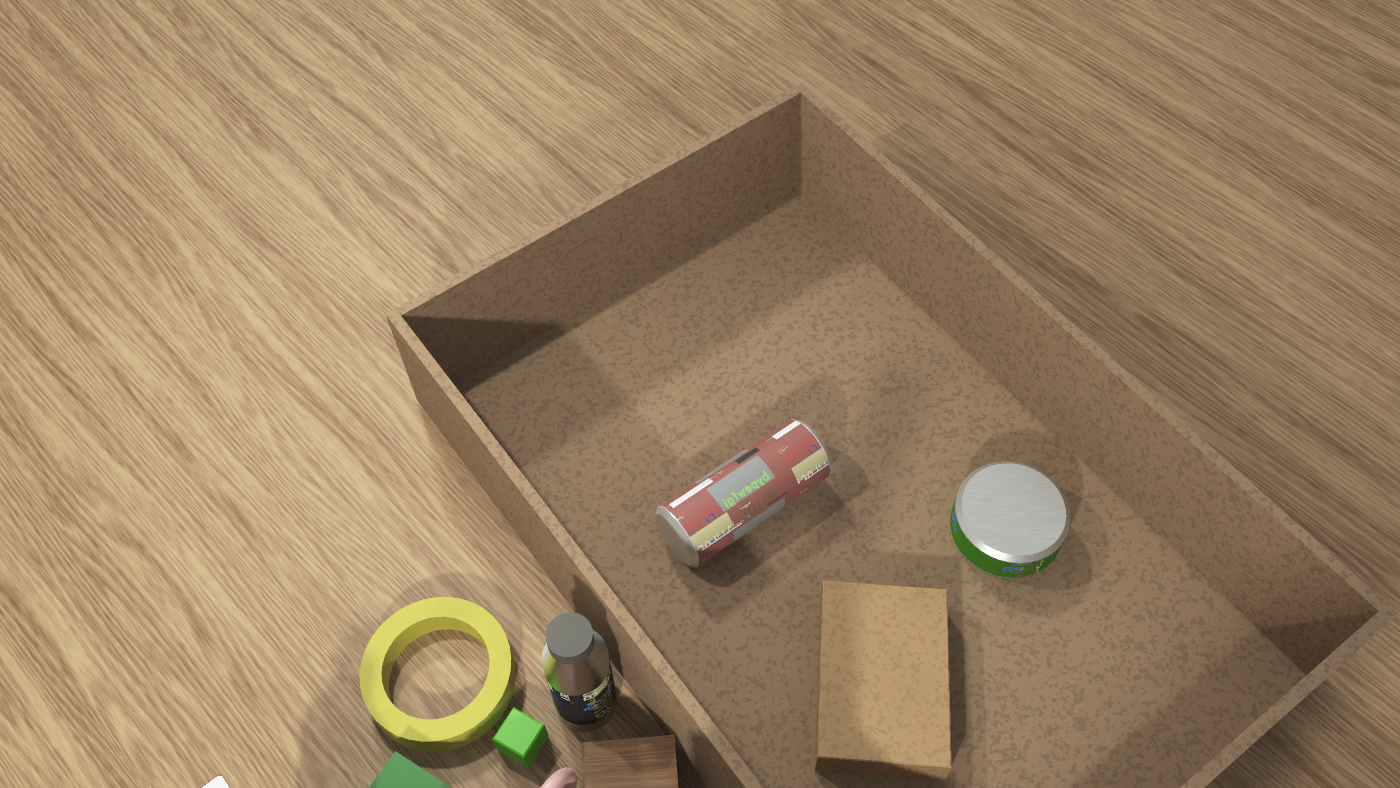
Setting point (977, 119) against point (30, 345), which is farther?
point (977, 119)

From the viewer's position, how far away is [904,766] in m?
0.851

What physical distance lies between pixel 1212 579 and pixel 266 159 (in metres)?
0.901

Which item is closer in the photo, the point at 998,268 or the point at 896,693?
the point at 896,693

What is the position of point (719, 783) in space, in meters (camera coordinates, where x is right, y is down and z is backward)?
(0.013, 0.251, -0.819)

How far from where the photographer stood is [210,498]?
1.000 metres

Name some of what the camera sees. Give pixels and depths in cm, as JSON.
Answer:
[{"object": "bottle", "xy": [578, 673], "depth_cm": 81.4}]

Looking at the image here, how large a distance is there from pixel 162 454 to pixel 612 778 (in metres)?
0.465

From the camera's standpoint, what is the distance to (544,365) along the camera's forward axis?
1.061 metres

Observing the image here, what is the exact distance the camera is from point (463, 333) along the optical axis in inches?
39.70

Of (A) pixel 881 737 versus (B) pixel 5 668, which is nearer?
(A) pixel 881 737

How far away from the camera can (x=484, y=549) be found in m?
0.973

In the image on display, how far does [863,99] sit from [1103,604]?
54.4 centimetres

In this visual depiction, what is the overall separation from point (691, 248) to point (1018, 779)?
1.707ft

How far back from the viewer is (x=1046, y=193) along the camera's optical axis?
45.71 inches

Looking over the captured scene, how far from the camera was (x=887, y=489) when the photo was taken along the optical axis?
3.262 ft

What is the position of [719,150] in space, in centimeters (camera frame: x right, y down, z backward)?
(1.6, -20.1, -105.1)

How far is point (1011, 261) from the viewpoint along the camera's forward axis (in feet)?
3.671
